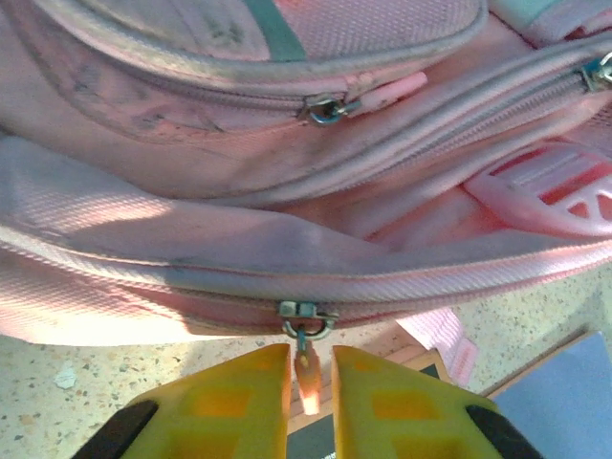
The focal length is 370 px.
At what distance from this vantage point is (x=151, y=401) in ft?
0.210

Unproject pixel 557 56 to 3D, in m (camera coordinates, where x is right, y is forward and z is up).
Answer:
(0.073, 0.107, 0.050)

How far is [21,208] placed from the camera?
0.256ft

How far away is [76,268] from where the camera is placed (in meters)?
0.080

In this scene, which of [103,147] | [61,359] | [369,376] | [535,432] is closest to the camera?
[369,376]

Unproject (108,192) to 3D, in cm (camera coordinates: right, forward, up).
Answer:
(-4.4, 8.3, 0.8)

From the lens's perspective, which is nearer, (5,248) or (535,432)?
(5,248)

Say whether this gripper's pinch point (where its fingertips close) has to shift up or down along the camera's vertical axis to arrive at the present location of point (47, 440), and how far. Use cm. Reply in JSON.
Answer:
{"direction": "down", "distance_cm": 4.9}

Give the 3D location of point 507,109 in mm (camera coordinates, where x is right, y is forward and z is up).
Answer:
(59, 107, 35)

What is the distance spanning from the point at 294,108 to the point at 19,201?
0.067 metres

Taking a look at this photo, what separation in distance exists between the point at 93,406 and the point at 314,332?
0.120 meters

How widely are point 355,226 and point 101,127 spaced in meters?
0.071

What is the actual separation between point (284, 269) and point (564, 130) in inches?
3.80

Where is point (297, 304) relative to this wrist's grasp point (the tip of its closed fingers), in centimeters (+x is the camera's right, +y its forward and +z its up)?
(-0.3, -0.8, 1.7)

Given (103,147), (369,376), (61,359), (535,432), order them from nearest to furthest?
(369,376) → (103,147) → (61,359) → (535,432)

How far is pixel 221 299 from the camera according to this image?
85 millimetres

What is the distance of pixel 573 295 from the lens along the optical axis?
0.268 metres

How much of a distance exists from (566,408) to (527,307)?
7.0 cm

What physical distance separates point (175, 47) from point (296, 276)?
0.060 metres

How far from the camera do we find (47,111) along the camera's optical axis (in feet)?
0.299

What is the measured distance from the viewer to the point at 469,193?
0.343 ft

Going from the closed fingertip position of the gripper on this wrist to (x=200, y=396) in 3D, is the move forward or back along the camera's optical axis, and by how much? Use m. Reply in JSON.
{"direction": "back", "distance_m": 0.024}

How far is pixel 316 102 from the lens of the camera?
0.099 meters

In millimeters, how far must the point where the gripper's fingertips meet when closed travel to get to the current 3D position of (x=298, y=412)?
91

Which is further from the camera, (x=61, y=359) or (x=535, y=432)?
(x=535, y=432)

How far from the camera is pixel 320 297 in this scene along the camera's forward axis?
0.084m

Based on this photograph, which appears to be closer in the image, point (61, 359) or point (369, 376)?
point (369, 376)
